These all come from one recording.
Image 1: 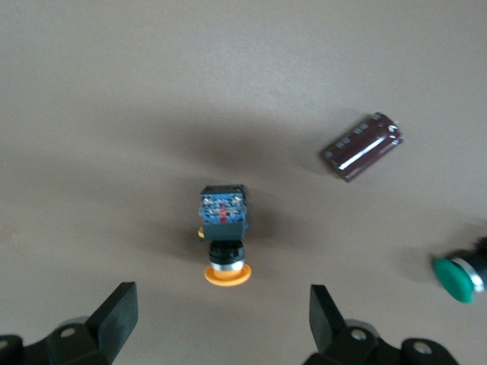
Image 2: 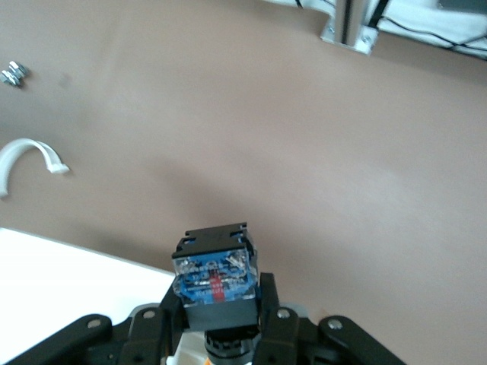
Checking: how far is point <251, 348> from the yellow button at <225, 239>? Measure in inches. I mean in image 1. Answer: 5.4
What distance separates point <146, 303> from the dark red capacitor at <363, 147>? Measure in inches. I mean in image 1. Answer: 9.5
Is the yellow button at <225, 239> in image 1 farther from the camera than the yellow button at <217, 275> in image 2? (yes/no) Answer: yes
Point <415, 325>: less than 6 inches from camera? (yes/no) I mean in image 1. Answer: no
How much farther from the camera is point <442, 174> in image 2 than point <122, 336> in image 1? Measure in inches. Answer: 11.9
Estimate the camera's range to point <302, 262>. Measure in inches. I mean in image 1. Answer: 10.5
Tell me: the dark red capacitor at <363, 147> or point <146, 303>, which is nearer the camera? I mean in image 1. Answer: dark red capacitor at <363, 147>
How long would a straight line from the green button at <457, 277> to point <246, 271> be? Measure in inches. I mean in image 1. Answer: 6.8
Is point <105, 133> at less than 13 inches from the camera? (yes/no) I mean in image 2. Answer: no
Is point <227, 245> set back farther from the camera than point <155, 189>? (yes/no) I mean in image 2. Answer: no
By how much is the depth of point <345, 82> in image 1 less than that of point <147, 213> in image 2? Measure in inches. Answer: 13.0
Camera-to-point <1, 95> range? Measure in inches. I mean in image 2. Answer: 26.9
